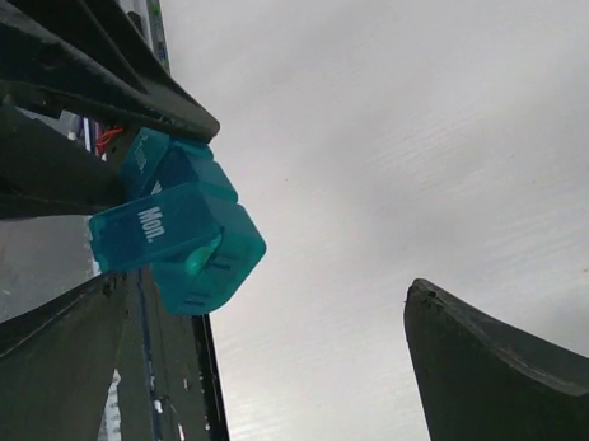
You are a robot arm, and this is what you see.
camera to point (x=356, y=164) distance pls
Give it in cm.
33.8 centimeters
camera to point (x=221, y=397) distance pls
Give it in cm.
37.9 centimeters
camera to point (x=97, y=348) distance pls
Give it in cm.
12.3 centimeters
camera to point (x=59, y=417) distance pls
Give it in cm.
10.2 centimeters
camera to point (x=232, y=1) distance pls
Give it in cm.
44.2 centimeters
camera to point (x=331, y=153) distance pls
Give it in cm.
35.2 centimeters
